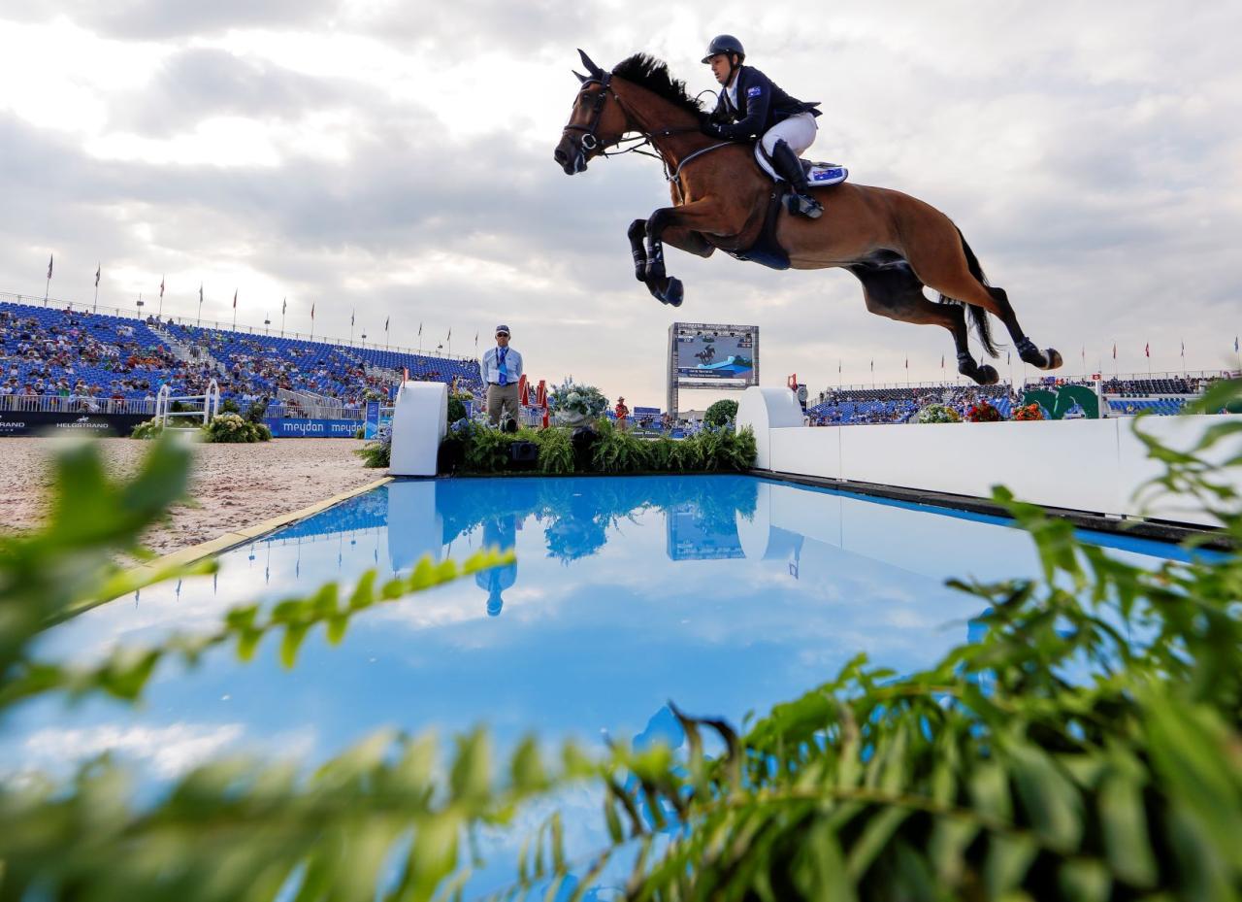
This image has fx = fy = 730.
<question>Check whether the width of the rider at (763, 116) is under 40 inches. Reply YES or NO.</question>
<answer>YES.</answer>
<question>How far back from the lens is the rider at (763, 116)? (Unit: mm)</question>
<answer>4061 millimeters or so.</answer>
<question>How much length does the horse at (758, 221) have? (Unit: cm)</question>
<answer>Roughly 315.2 centimeters at its longest.</answer>
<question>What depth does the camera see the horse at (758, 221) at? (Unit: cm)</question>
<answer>About 408.6 centimeters.</answer>
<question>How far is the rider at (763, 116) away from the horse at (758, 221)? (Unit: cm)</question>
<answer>~57.5 centimeters</answer>
